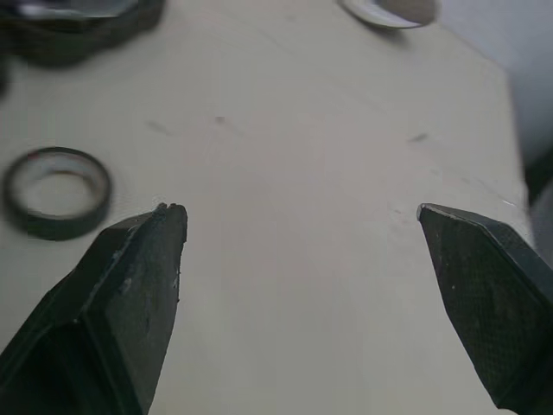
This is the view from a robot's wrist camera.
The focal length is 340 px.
Does the point at (71, 239) lie beyond 9 centimetres of the camera?
1. No 2. Yes
Answer: 2
Guess how far the tape roll near (56, 193) is from the lens.
1. 19.5 centimetres 2. 36.6 centimetres
Answer: 1
Depth check: which is nearer the camera, the point at (130, 249) or the point at (59, 168)?
1. the point at (59, 168) 2. the point at (130, 249)
Answer: 2
What's the z-distance of the point at (447, 299) from the camera?
1. 14.4 centimetres 2. 8.6 centimetres
Answer: 2
